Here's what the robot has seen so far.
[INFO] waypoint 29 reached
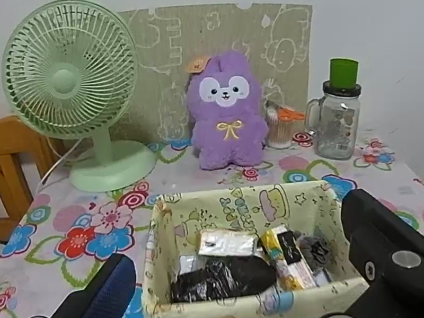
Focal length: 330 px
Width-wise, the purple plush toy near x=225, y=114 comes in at 13.5 cm.
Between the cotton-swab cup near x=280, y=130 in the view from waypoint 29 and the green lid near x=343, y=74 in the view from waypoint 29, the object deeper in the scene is the cotton-swab cup.
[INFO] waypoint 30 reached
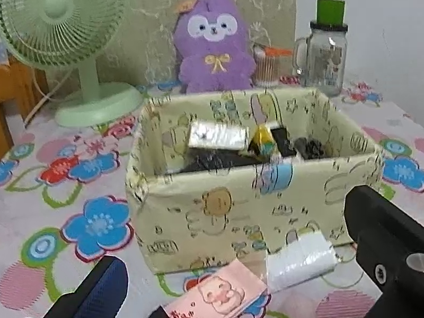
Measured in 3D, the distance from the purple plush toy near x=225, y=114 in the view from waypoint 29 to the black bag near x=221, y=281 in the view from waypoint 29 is 34.3 cm.
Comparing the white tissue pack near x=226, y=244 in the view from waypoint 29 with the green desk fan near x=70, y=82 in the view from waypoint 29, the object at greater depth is the green desk fan.
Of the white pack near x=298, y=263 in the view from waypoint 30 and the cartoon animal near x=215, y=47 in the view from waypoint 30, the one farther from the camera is the cartoon animal.
